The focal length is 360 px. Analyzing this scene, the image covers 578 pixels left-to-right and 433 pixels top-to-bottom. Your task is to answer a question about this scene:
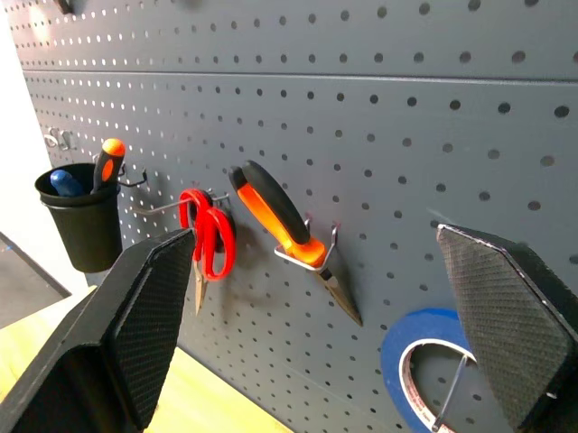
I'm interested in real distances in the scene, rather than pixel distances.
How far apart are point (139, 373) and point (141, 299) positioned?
0.045 ft

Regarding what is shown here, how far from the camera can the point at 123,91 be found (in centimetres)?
39.4

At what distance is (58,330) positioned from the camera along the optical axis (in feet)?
0.199

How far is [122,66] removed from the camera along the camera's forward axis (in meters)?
0.378

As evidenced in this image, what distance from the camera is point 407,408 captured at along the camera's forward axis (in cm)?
27.3

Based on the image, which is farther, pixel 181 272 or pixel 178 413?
pixel 178 413

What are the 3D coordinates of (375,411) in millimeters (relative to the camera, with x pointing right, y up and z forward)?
(83, -179, 320)

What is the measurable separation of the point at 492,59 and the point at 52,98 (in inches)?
22.60

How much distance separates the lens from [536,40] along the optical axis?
16.0cm

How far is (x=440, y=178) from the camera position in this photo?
0.208m

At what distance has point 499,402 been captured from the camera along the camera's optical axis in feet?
0.247

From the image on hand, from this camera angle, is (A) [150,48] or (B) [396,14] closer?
(B) [396,14]

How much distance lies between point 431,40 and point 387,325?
0.196 metres

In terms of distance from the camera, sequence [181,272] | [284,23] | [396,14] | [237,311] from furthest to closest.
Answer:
[237,311] → [284,23] → [396,14] → [181,272]

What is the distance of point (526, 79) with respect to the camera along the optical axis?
0.550ft

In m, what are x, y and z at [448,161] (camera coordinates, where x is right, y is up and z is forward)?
(0.094, 0.031, 0.202)

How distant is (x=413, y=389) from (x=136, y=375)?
0.854 feet

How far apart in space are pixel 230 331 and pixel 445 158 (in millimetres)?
334

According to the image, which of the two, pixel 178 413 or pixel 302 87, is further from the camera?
pixel 178 413

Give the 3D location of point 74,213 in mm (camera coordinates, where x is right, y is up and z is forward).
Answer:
(-227, 2, 381)

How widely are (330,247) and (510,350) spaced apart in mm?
202

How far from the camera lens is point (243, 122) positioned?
29.3cm

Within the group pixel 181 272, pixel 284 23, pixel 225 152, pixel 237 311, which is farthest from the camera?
pixel 237 311
